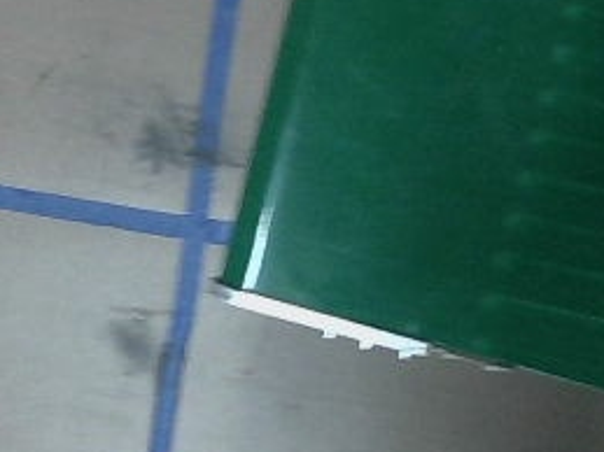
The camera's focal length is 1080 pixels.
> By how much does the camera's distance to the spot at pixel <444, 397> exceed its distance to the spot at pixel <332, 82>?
8.0 centimetres
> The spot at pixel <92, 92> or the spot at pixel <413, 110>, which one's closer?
the spot at pixel <413, 110>
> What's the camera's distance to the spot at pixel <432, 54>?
38.8 centimetres
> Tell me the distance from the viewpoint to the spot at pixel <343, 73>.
38.9 centimetres
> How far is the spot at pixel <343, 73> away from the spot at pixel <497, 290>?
9.7 centimetres
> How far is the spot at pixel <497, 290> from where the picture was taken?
39.4 centimetres
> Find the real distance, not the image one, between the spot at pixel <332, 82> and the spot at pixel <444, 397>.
15.8 centimetres
